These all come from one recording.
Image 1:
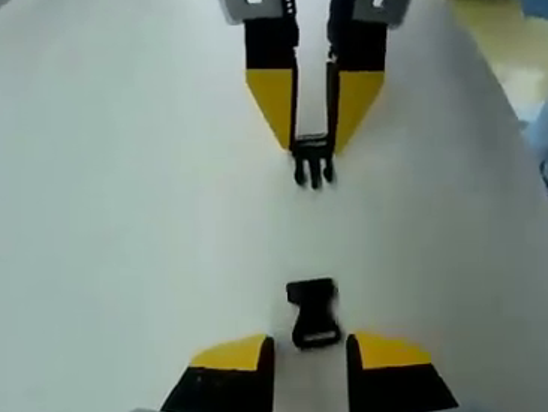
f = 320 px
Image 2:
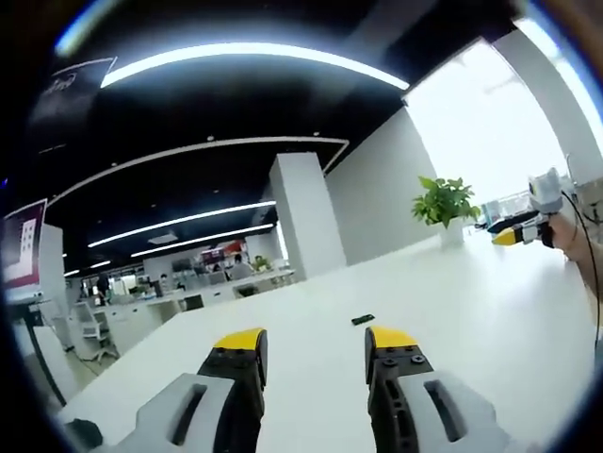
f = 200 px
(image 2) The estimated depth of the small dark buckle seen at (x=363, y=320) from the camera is 330 millimeters.
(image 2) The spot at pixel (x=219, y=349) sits 77 millimeters from the camera.
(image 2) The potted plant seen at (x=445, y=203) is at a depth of 738 millimeters.
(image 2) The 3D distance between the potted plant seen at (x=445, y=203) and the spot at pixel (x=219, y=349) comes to 950 millimeters.
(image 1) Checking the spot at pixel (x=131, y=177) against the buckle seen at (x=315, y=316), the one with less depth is the buckle seen at (x=315, y=316).
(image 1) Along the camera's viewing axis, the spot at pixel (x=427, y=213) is 142 millimeters out.
